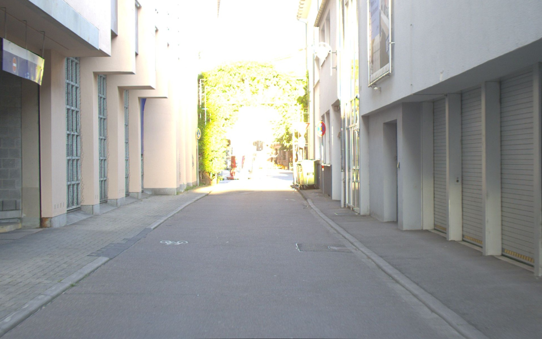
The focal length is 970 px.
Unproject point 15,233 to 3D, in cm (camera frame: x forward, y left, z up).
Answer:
(1800, 471, -125)

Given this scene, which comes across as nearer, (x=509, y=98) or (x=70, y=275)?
(x=70, y=275)

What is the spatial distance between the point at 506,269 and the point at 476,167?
167 inches

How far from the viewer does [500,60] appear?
37.6 ft

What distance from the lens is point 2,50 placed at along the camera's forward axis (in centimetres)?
1608

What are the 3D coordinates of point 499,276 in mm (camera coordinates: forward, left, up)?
(12112, -2887, -1373)

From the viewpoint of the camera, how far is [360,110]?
1096 inches

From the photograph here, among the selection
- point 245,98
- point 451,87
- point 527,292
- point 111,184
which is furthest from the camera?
point 245,98

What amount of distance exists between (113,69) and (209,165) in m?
29.1

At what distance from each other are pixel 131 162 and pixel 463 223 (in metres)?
14.9

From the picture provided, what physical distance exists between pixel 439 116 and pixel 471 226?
11.0ft

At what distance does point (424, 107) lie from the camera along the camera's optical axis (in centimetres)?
1978

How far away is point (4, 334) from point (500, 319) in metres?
4.50

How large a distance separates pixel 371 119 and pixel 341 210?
146 inches

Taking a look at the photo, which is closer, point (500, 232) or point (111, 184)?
point (500, 232)

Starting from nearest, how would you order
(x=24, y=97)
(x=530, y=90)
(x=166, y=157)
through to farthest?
(x=530, y=90) → (x=24, y=97) → (x=166, y=157)

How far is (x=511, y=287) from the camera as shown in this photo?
11115 mm

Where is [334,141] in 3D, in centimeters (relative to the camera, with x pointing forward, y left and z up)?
(4114, -276, 104)

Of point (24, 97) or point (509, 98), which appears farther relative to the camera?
point (24, 97)

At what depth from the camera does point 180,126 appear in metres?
38.7

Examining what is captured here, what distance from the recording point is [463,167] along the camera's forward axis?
1708 centimetres

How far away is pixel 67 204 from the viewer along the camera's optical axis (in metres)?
20.2

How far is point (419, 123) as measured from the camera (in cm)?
1979
